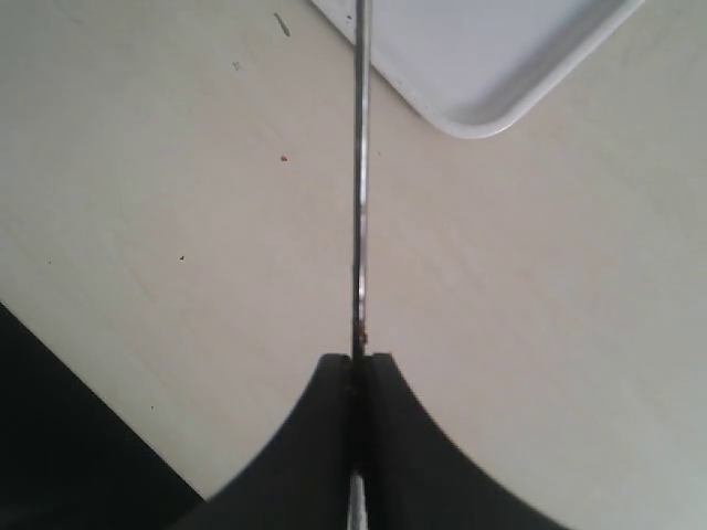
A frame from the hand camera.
The distance from the camera to the surface at (190,501) is 29.8 cm.
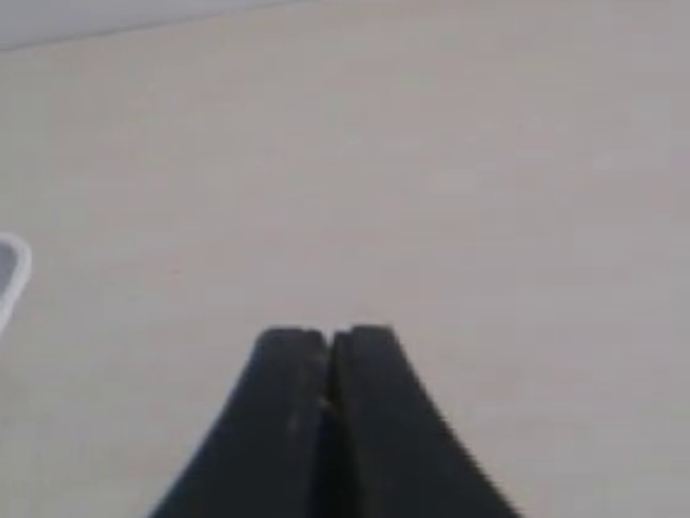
The distance from the camera to the surface at (301,228) is 49.0 cm.
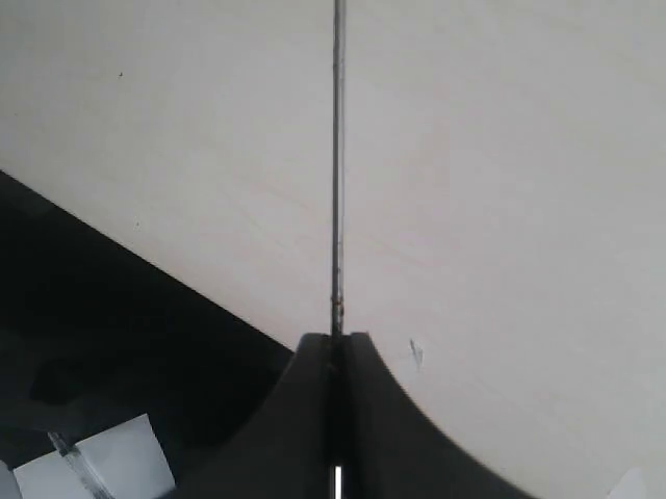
The distance from the camera to the surface at (537,309) is 24.9 cm.
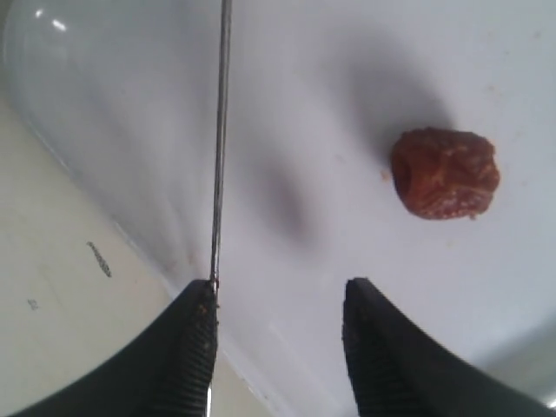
The distance from the camera to the surface at (60,108) is 13.3 cm.
